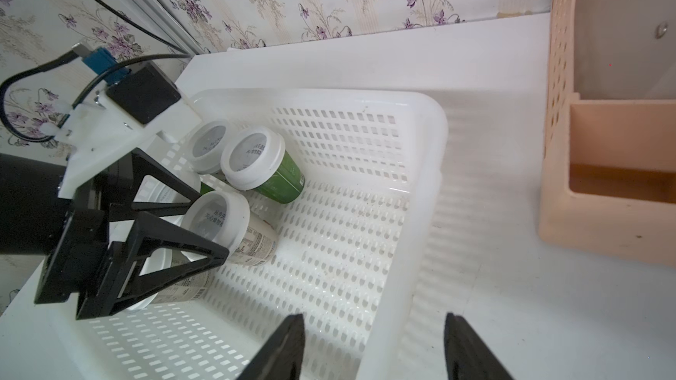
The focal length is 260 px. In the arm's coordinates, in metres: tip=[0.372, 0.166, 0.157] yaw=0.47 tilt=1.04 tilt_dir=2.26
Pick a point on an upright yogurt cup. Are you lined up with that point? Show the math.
Upright yogurt cup: pixel (221, 215)
Spot straight below the gripper: (402, 335)
Error right in the image ≈ -0.184 m
Error up in the image ≈ 0.099 m
Image right, in the arm's axes = (cos(yaw), sin(yaw)) = (cos(0.47), sin(0.47)) = (0.892, 0.453)
Image up, in the arm's axes = (-sin(yaw), cos(yaw)) = (-0.453, 0.892)
Move = error right * image right + error up * image up = -0.184 * (0.892, 0.453) + 0.099 * (-0.453, 0.892) = (-0.209, 0.005) m
Target = tip + move = (0.372, 0.166) + (-0.209, 0.005) = (0.163, 0.171) m
Distance to move = sqrt((-0.209)^2 + 0.005^2) = 0.209 m
Lined up (within 0.02 m)? 0.209 >= 0.02, so no
